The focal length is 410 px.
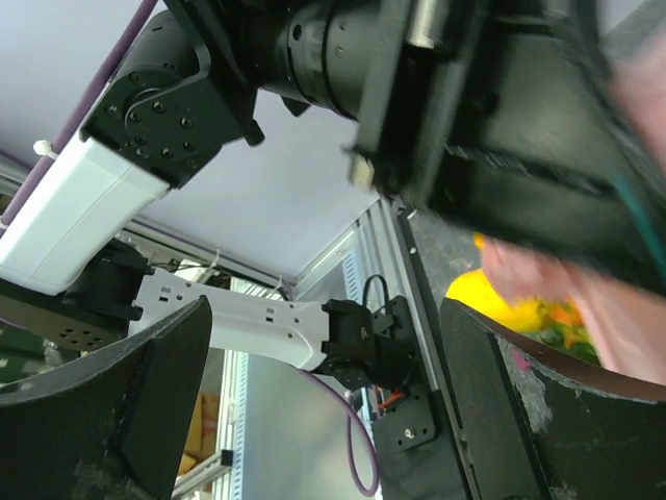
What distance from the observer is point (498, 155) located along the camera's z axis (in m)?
0.130

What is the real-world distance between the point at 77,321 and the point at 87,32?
13.46 inches

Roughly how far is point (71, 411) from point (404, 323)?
0.514m

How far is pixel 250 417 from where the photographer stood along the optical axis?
80.0 centimetres

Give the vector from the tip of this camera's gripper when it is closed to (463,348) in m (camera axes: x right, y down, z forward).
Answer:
(0.043, 0.009, -0.024)

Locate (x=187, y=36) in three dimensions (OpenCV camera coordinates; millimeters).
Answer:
(-63, -94, 177)

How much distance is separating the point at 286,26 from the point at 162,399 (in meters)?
0.151

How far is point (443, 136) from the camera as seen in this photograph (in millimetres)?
129

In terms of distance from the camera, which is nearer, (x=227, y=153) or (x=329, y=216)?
(x=227, y=153)

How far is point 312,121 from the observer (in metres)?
0.617

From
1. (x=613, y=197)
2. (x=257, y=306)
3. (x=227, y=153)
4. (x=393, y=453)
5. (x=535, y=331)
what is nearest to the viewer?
(x=613, y=197)

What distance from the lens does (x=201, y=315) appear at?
13.7 centimetres

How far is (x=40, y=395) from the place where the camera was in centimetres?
6.7

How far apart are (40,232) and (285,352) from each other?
0.244 m

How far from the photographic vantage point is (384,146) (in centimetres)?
13.5

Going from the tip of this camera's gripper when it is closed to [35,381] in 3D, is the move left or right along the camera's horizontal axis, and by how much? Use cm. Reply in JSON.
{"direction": "left", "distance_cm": 5.5}

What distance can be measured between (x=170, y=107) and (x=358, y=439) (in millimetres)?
498

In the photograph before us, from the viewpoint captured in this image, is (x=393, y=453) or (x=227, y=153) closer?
(x=393, y=453)

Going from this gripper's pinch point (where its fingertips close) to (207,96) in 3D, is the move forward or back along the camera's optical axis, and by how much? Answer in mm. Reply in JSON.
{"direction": "forward", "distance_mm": 37}

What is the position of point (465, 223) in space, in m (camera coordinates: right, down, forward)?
(0.045, -0.009, 0.135)

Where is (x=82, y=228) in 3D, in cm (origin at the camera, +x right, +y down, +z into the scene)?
(-16.7, -1.5, 27.1)

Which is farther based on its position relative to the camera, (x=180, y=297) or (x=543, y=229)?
(x=180, y=297)

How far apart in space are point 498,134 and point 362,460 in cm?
51.1

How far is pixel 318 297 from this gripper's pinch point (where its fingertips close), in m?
0.630

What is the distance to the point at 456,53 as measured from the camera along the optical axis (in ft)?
0.397

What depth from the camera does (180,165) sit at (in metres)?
0.225

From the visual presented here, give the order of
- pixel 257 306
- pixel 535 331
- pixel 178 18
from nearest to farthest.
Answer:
pixel 178 18 → pixel 535 331 → pixel 257 306
